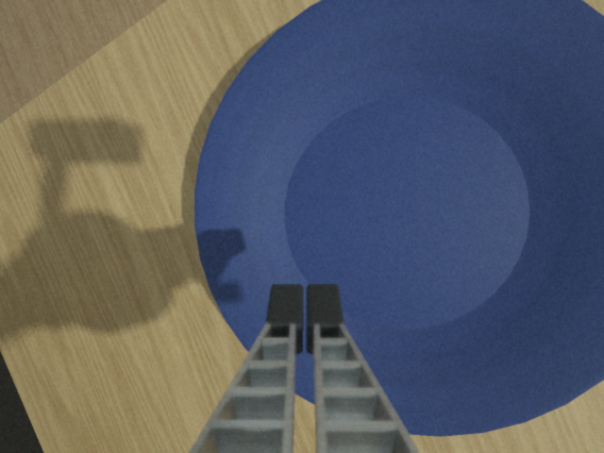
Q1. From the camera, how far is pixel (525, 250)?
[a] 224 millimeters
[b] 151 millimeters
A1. [b]

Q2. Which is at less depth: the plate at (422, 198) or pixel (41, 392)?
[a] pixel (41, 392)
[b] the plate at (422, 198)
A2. [b]

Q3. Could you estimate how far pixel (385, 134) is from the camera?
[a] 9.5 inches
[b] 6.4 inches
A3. [b]

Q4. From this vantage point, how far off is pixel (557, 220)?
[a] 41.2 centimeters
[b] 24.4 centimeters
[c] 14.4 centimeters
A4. [c]

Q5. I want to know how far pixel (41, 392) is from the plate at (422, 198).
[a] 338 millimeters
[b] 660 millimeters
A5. [a]

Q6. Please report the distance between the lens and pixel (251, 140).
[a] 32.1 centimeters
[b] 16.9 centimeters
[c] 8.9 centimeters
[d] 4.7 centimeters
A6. [b]

